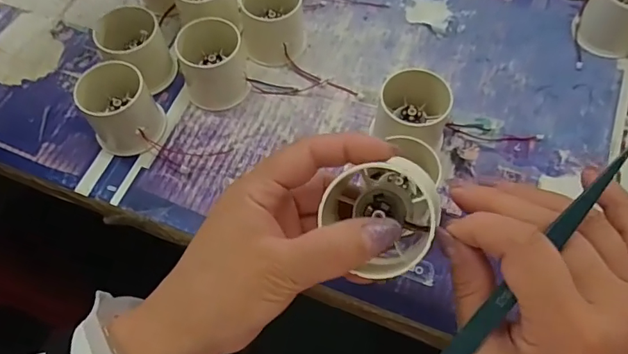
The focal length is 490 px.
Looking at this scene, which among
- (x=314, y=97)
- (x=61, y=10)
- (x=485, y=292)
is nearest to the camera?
(x=485, y=292)

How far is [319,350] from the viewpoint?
0.349 metres

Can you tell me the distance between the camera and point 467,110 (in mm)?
407

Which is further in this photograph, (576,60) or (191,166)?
(576,60)

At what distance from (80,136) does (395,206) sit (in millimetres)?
282

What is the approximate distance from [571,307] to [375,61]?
293mm

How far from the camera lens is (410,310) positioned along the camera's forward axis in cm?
33.2

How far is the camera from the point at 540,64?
1.396 ft

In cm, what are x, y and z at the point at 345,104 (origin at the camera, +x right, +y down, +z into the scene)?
(2.6, -6.0, 41.2)

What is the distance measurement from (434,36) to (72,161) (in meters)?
0.324

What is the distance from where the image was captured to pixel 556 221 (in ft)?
0.673

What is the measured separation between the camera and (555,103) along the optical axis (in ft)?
1.338

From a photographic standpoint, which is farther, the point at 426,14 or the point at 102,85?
the point at 426,14

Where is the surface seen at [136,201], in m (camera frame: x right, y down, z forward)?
(-0.136, 0.019, 0.370)

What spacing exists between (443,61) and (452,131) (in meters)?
0.070

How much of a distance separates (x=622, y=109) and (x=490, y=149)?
0.116 m

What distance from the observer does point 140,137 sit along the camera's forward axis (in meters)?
0.378

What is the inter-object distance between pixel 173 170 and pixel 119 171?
0.043m

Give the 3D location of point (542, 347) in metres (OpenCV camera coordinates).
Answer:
(0.088, 0.066, 0.188)

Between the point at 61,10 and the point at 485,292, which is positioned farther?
the point at 61,10

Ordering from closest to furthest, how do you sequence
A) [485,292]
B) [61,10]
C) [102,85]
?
[485,292] → [102,85] → [61,10]

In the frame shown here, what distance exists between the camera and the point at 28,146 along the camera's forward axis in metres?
0.391

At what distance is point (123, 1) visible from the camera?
469mm
